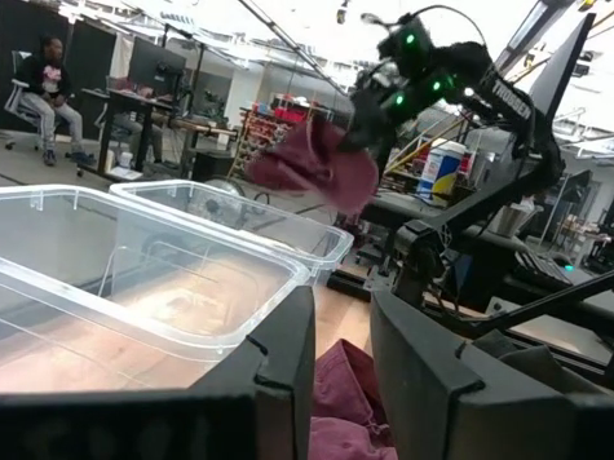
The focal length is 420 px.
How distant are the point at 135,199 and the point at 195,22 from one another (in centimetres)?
499.1

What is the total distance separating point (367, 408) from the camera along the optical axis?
36.0cm

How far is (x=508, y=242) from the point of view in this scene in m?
0.997

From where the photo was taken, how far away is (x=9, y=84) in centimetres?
418.1

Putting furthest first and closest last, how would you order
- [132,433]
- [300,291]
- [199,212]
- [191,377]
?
[199,212] > [191,377] > [300,291] > [132,433]

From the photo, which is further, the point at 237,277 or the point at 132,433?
the point at 237,277

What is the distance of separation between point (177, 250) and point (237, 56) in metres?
4.887

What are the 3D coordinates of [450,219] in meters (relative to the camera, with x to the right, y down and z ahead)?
(0.251, -0.019, 0.728)

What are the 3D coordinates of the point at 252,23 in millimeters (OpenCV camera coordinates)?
(-608, -2311, 4695)

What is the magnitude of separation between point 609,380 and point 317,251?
51.5 centimetres

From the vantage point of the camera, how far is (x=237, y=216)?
22.37 inches

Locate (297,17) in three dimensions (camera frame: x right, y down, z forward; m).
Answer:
(-0.099, -2.355, 4.636)

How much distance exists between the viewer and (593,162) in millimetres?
4148

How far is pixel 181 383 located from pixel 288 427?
0.189m

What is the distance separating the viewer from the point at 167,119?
397.5 centimetres

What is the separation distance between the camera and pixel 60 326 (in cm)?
23.1

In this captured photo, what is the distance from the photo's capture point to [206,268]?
0.430 metres

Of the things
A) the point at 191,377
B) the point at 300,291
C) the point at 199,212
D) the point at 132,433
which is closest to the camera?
the point at 132,433

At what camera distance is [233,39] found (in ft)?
15.651

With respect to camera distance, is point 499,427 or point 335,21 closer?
point 499,427

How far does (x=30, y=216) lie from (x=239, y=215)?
0.256 metres

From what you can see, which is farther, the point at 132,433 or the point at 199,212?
the point at 199,212

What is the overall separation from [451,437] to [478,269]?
1.037m
